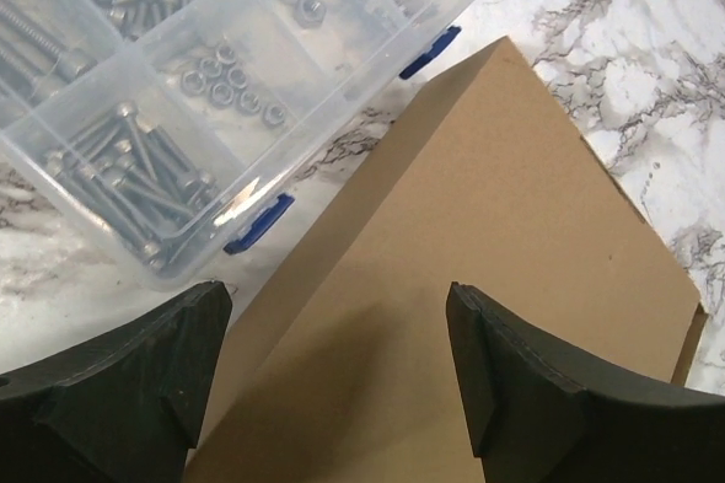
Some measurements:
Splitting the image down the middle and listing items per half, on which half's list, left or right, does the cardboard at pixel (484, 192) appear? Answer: right
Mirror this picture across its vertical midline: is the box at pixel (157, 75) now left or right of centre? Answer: right
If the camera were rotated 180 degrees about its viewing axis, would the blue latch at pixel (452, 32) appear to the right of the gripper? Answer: no
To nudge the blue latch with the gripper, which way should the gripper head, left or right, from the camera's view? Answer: right
